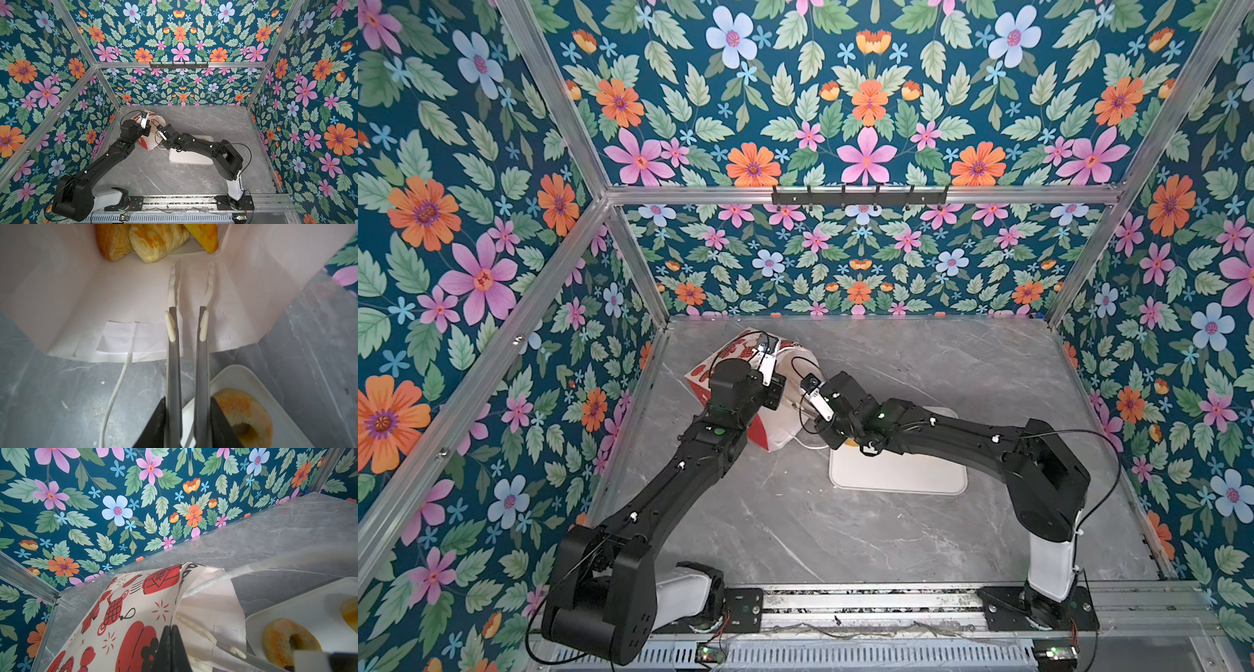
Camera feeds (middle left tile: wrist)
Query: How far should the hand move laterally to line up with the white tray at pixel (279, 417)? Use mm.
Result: About 140 millimetres right, I think.
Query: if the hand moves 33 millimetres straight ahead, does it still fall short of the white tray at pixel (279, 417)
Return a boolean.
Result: true
